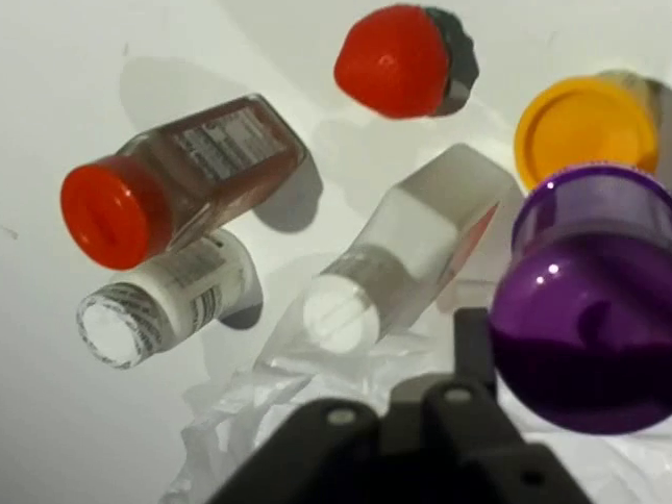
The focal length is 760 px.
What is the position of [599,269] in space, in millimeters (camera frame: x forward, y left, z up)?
(141, -50, -3)

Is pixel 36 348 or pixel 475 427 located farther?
pixel 36 348

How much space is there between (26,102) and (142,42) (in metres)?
0.104

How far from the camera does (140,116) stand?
435 millimetres

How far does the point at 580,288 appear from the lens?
0.469ft

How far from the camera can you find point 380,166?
14.48 inches

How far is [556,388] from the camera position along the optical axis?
0.150 meters

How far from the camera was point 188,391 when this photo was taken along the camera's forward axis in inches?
20.14

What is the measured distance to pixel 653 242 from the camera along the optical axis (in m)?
0.141

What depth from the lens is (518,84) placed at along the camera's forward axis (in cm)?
31.6

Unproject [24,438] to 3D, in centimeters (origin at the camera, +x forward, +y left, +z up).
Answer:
(63.8, 23.7, -14.5)

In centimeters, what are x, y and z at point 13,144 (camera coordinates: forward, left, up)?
(49.8, 19.1, 6.5)

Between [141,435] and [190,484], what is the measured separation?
0.148m

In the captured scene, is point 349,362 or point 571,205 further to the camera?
point 349,362

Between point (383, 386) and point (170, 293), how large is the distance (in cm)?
11.6

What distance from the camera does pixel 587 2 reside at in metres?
0.288

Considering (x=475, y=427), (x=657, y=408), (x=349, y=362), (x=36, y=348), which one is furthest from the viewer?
(x=36, y=348)

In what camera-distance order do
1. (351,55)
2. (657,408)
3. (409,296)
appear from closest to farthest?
(657,408), (409,296), (351,55)

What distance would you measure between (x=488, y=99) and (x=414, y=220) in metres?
0.081

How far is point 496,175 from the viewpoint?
1.065 ft

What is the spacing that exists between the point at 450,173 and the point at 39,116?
0.917 ft

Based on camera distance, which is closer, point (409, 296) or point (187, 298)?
point (409, 296)

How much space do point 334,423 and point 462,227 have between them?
0.588ft
